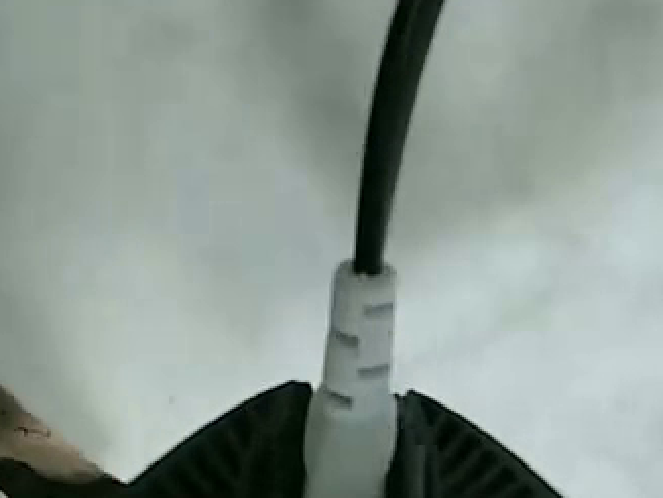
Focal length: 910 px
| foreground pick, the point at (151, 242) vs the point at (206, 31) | The point at (206, 31) |
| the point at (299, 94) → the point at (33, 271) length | 69 millimetres |
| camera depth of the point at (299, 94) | 133 millimetres |
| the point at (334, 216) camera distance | 142 millimetres |
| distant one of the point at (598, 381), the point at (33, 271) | The point at (33, 271) |
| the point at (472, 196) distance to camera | 132 millimetres |
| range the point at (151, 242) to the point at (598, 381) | 78 millimetres |
